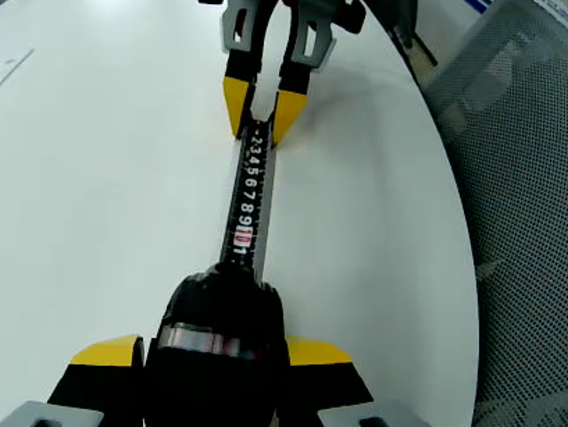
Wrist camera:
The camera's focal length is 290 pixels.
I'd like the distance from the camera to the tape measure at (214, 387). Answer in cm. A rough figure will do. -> about 7 centimeters
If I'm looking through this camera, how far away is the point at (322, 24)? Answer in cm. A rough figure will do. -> about 18 centimeters
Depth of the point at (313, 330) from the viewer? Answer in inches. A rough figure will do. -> about 7 inches
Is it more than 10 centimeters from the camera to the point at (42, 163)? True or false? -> true
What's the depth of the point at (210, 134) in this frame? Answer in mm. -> about 236 millimeters
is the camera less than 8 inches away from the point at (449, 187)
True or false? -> false
